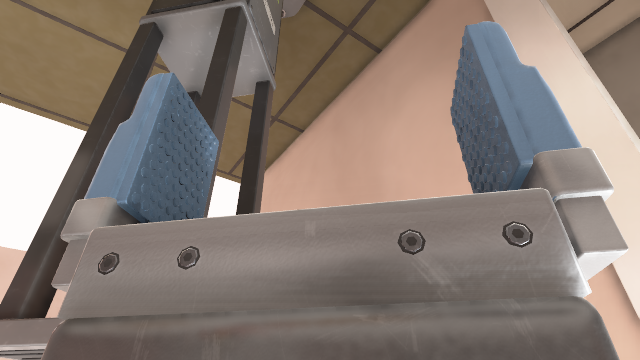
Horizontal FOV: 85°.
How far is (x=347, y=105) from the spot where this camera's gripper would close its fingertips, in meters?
1.06

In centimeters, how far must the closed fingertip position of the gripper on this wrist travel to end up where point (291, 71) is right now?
109.1

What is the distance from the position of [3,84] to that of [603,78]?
6.328 ft

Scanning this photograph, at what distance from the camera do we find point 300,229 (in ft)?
0.22

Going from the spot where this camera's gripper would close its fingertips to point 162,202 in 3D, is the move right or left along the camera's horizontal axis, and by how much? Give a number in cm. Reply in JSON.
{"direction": "left", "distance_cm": 4.7}

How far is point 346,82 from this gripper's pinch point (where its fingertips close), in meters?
1.12

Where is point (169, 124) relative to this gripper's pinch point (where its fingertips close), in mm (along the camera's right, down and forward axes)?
(-49, 14, -15)

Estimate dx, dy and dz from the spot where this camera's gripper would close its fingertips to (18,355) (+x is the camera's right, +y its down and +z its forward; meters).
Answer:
(-0.240, 0.171, 0.151)

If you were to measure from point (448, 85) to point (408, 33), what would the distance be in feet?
0.96

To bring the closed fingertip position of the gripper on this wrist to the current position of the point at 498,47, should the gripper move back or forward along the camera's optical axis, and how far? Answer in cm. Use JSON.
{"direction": "back", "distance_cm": 3.2}

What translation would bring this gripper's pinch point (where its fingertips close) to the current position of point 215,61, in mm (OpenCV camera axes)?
(-131, -116, 310)

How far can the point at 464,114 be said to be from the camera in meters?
0.11

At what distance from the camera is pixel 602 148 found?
1.555 feet

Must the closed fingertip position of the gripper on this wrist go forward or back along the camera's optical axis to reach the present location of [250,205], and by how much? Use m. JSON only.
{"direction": "forward", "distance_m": 0.345}

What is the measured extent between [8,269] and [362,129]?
264.2cm

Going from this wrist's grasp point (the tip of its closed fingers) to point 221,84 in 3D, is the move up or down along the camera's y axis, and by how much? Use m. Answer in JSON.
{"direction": "up", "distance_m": 0.080}

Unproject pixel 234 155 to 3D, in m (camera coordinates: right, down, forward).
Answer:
(-0.375, -0.107, 1.536)

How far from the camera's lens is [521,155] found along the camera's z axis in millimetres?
77

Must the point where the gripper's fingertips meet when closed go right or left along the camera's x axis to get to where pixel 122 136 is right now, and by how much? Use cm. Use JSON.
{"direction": "left", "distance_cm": 5.9}

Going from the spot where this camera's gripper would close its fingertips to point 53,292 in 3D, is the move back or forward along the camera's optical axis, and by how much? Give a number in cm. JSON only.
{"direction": "forward", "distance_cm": 19.1}
